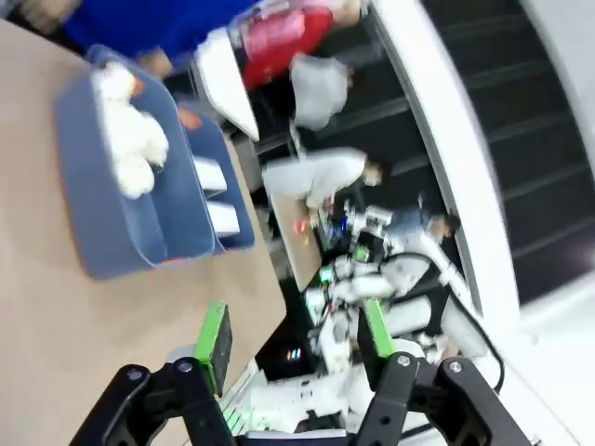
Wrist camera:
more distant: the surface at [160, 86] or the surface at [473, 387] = The surface at [160, 86]
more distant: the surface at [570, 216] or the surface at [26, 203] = The surface at [570, 216]
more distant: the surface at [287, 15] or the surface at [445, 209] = The surface at [445, 209]
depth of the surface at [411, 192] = 412 centimetres
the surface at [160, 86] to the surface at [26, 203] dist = 29 centimetres
